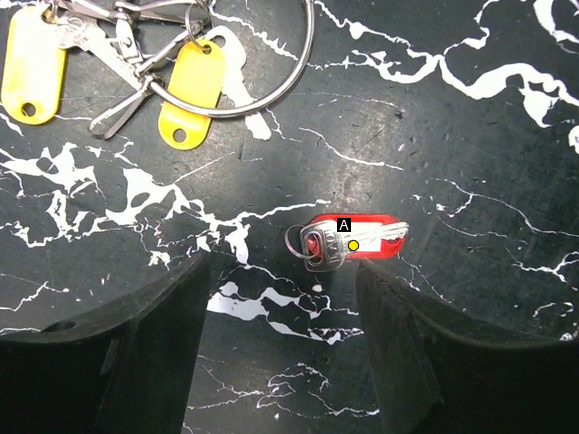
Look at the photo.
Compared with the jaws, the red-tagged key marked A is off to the right.
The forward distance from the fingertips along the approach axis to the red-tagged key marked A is 19 millimetres.
